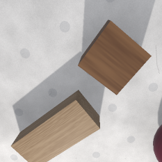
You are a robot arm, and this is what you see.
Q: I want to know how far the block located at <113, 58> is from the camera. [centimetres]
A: Roughly 17.3 cm.
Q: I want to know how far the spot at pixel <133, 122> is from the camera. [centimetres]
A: Roughly 23.8 cm.
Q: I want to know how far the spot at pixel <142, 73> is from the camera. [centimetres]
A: Roughly 22.0 cm.
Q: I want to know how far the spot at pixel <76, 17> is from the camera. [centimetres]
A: Roughly 21.0 cm.
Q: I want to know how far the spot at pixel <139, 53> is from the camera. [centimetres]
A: Roughly 17.1 cm.
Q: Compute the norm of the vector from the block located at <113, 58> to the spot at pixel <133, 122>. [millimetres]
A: 103 mm or so.
